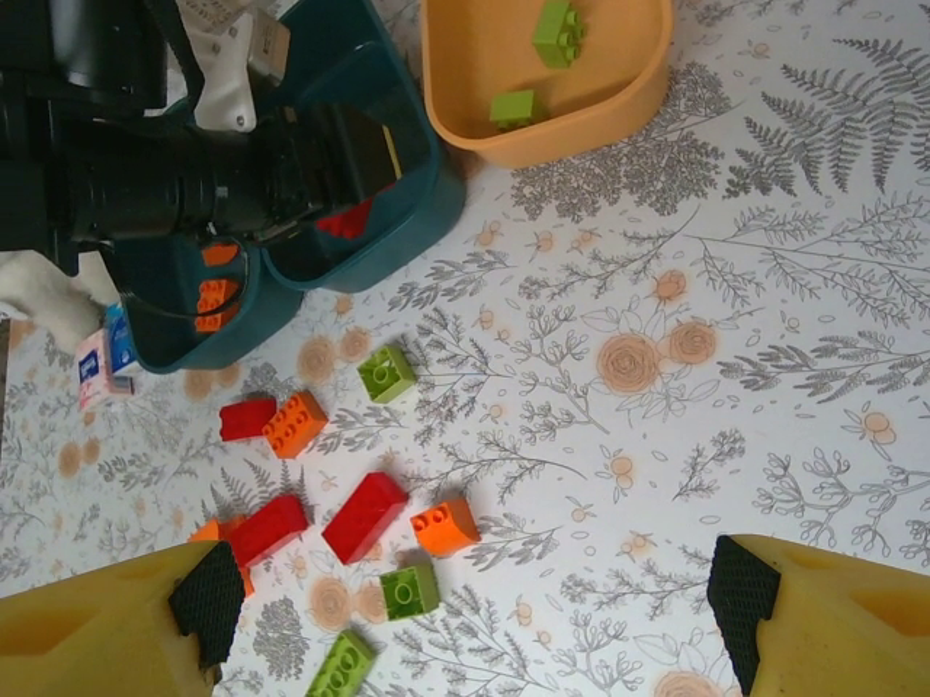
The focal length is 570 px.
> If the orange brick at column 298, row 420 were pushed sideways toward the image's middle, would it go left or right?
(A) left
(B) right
(B)
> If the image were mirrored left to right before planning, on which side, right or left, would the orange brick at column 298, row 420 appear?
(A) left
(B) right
(B)
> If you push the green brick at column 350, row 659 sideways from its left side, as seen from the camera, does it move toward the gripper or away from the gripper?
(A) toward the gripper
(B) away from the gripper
(A)
